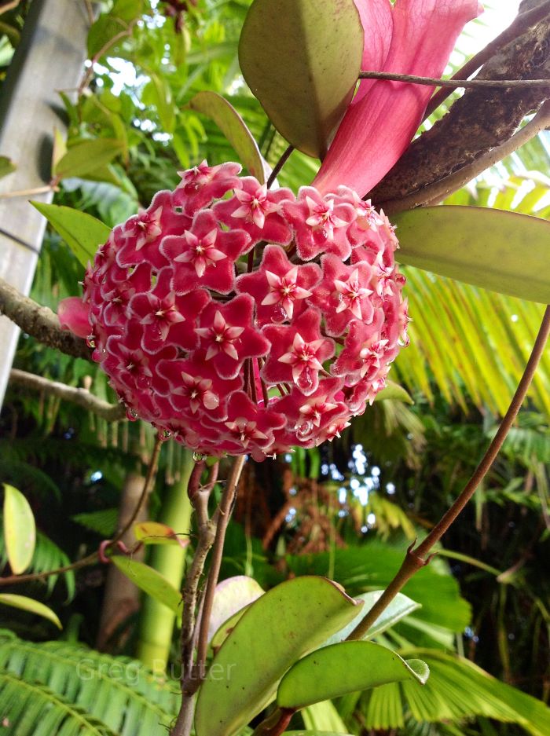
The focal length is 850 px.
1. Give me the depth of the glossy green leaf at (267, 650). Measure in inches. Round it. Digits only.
9
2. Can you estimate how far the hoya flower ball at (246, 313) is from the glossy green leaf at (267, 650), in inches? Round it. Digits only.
3
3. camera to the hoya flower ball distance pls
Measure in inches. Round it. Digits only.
8
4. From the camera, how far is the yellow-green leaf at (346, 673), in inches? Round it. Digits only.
8
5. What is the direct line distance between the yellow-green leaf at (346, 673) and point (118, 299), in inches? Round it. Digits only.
4
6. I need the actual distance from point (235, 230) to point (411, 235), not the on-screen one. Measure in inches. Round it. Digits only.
2
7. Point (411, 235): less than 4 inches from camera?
No
